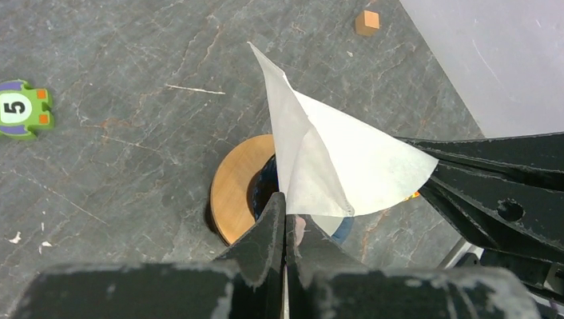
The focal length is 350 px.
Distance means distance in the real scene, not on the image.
Operator: what is distance between point [28, 196] and point [55, 247]
Roughly is fine. Spell it out.
Robot: Two inches.
Operator: Guess how far point [183, 69] is from the lens. Roughly is fine. Spell it out.
Robot: Sixteen inches.
Operator: How far away from the viewer does point [28, 196] sit? Roughly is fine. Spell it out.
Robot: Thirteen inches.
